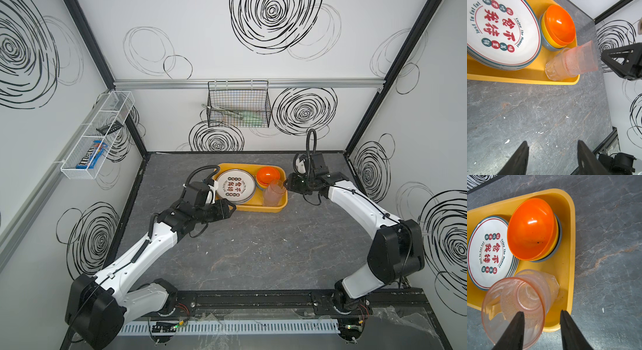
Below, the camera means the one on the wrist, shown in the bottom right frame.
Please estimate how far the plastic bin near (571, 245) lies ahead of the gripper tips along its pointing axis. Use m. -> 0.102 m ahead.
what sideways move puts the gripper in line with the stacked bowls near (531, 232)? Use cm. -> That's 1.9 cm left.
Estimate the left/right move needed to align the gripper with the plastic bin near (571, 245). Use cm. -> That's 5.3 cm right.
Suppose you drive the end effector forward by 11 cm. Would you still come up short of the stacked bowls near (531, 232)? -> Yes.
